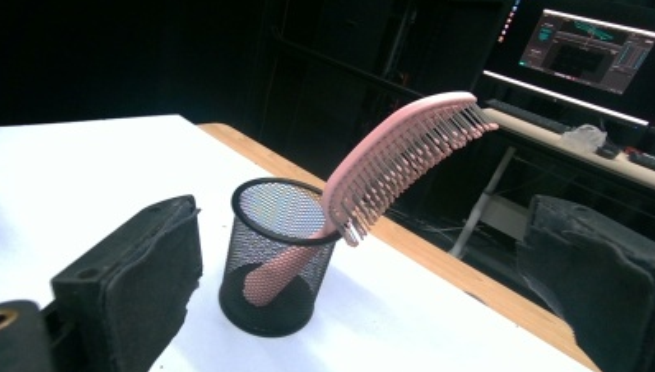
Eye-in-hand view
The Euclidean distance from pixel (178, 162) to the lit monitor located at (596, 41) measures 1479 mm.
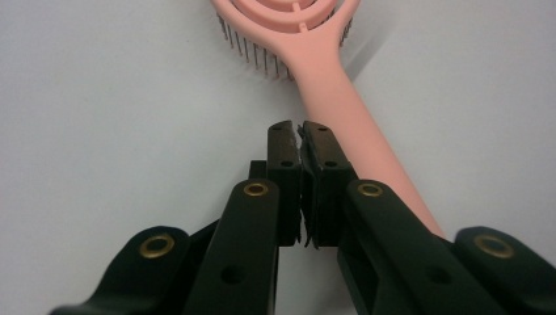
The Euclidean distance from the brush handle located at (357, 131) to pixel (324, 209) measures 33 mm.
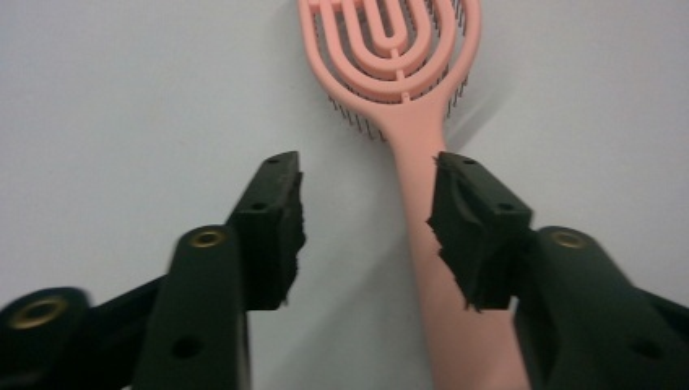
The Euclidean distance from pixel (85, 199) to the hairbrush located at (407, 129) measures 163 mm.
